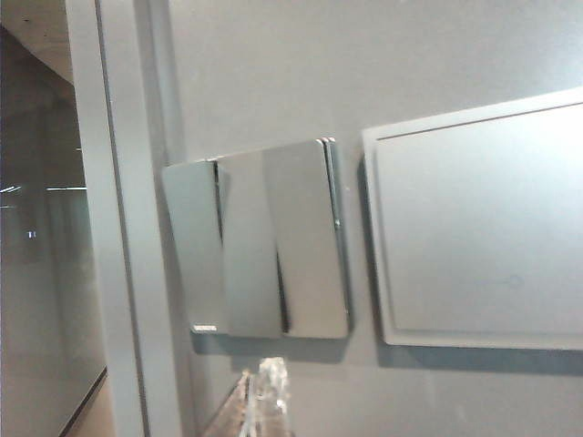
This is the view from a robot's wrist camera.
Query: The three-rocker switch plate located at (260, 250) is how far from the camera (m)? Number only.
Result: 0.180
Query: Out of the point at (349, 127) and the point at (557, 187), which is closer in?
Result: point at (557, 187)
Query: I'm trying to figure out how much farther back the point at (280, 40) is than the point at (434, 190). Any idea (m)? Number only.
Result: 0.036
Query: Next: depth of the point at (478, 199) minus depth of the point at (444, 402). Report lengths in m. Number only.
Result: -0.027
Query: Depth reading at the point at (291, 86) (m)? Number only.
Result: 0.188
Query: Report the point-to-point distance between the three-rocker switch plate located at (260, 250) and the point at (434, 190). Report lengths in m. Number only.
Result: 0.076
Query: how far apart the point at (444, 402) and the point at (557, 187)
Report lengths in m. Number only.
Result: 0.098
